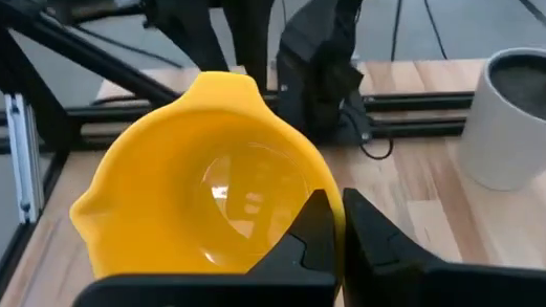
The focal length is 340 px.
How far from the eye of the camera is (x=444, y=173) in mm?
442

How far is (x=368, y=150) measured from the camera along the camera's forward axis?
47.4 centimetres

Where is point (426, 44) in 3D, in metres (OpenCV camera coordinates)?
(0.966, -0.687, 2.068)

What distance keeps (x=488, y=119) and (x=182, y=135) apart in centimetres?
35.8

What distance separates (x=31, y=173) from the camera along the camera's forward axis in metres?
0.424

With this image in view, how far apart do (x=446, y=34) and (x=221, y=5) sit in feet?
7.685

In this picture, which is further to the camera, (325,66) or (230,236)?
(325,66)

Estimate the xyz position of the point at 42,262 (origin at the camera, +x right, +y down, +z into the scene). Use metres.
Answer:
(-0.257, 0.122, 0.397)

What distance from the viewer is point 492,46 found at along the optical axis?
2.040 metres

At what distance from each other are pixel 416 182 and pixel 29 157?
479 millimetres

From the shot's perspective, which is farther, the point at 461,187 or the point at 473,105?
the point at 461,187

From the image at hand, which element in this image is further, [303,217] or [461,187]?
[461,187]

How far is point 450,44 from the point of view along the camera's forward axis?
6.786 feet

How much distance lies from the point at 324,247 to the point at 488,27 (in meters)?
2.702

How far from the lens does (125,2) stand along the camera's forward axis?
187mm

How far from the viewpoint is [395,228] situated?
0.247ft

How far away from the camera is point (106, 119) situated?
1.694ft
